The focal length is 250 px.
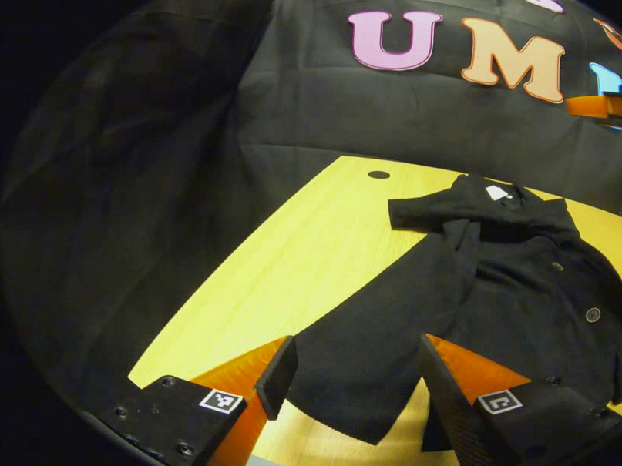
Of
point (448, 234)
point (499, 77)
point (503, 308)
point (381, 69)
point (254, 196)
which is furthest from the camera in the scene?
point (254, 196)

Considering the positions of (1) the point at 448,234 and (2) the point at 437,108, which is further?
(2) the point at 437,108

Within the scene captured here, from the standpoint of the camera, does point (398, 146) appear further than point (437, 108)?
Yes

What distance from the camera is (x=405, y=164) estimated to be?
1.829 ft

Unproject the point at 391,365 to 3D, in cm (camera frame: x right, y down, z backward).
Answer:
(5.6, 11.5, -15.3)

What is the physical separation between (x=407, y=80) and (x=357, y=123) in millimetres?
220

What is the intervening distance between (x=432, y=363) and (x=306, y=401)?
0.333 ft

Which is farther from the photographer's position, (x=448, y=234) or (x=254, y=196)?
(x=254, y=196)

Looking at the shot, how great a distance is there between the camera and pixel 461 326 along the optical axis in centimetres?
17.0

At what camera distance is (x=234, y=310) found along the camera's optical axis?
0.221 m

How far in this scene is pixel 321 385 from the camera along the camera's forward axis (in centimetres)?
14.7

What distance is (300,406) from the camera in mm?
136

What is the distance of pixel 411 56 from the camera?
48.3cm

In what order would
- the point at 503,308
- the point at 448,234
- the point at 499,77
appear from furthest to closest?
the point at 499,77, the point at 448,234, the point at 503,308

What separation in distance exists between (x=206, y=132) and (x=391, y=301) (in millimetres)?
719

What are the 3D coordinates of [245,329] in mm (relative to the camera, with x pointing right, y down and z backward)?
(-63, 97, -201)

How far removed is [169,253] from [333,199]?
18.69 inches

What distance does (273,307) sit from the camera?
221mm

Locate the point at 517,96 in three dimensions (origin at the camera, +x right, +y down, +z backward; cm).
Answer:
(53.6, -45.0, -38.5)

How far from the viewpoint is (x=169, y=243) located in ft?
1.899

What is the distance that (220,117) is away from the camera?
67.0cm

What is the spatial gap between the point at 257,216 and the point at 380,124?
60.7 centimetres

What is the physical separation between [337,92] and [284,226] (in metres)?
0.579
